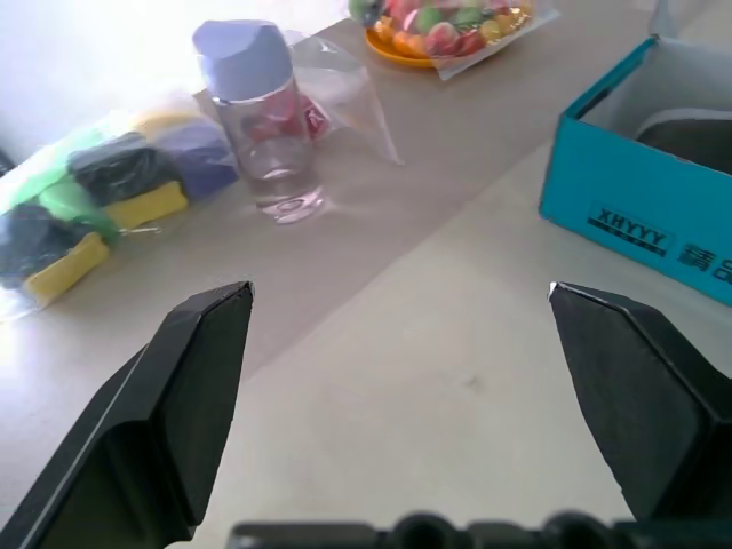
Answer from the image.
The distance between the lens and the bottle seen at column 257, row 118 is 27.8 centimeters.
The 3D distance between pixel column 344, row 281 and the bottle seen at column 257, row 118 comes to 11.9 centimeters.
Taking pixel column 716, row 189 as the reference, pixel column 34, row 245 is farther away by 12.7 centimeters.
Pixel column 344, row 281 has a depth from the camera of 31.1 centimeters.
The distance from pixel column 463, row 245 to pixel column 36, row 333 is 32.9 centimeters.
From the viewpoint, pixel column 423, row 404 is farther than pixel column 630, row 394 by approximately 17.1 centimeters.
Measured from the camera, pixel column 463, row 245 is 31.1 centimeters away.
Pixel column 36, row 333 sits 34.3 centimeters from the camera.
